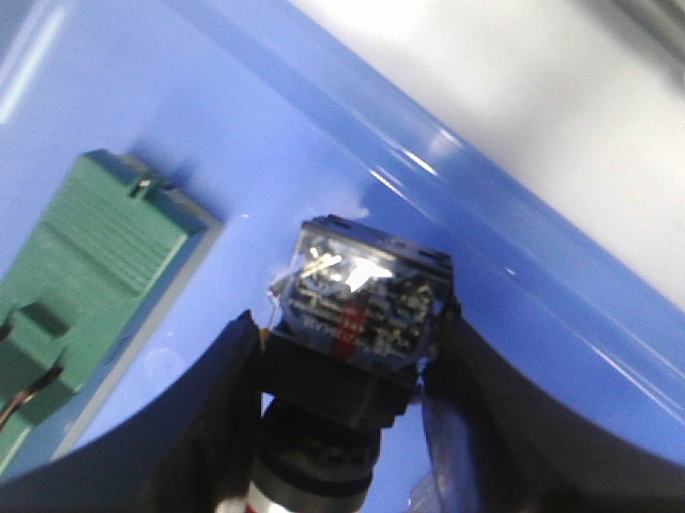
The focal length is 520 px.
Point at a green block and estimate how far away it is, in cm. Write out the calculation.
Location: (115, 235)
Endpoints: (8, 273), (111, 347)
Size in the image = √((111 - 8)² + (347 - 273)²) = 127 px
True size ≈ 4.3 cm
Distance = focal length × true size / size in the image = 520 × 4.3 / 127 = 17.6 cm
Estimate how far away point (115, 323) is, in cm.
17.4
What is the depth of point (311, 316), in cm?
11.2
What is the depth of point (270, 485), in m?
0.107
